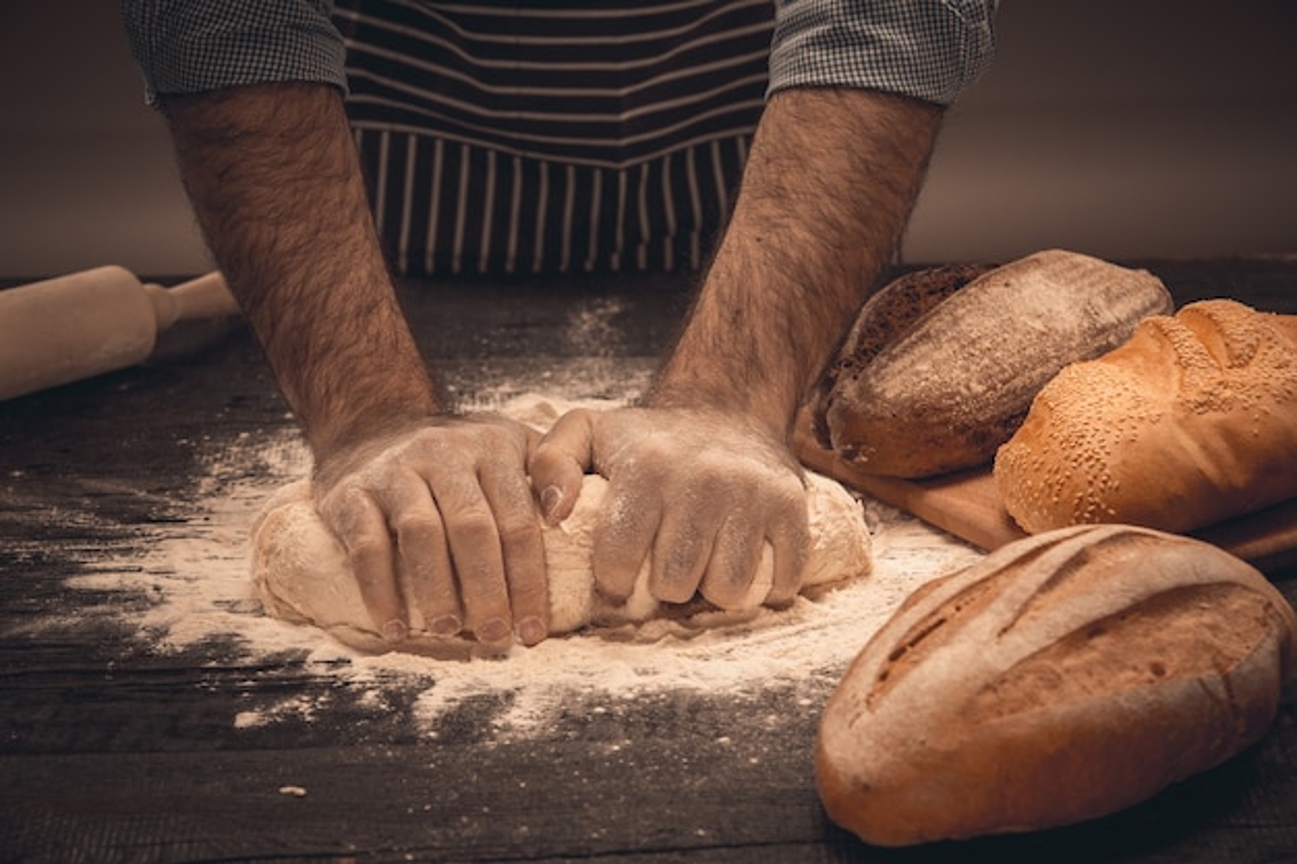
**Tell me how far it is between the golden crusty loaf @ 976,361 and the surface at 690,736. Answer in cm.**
I'd say 33 centimeters.

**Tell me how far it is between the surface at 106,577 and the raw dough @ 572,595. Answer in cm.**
I'd say 28 centimeters.

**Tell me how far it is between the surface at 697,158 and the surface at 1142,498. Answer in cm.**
I'd say 62 centimeters.

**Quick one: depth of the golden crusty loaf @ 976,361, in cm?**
Estimated at 130 centimeters.

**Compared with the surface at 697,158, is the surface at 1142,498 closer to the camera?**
yes

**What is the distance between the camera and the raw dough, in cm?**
Estimated at 116 centimeters.

